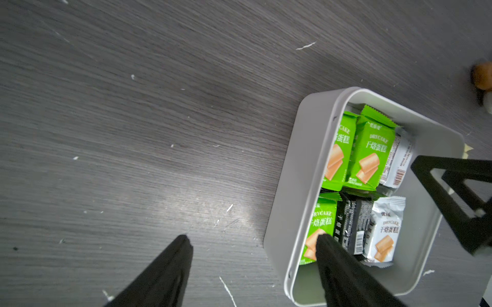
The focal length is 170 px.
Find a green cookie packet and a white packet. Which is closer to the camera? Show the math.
Green cookie packet: at (335, 172), depth ≈ 16.7 cm
White packet: at (387, 214), depth ≈ 20.4 cm
Compare the depths: 16.7 < 20.4
Answer: green cookie packet
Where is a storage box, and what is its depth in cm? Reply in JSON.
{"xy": [321, 108], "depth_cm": 14.7}
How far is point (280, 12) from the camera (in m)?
0.161
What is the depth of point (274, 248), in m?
0.172
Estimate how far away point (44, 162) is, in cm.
12.7
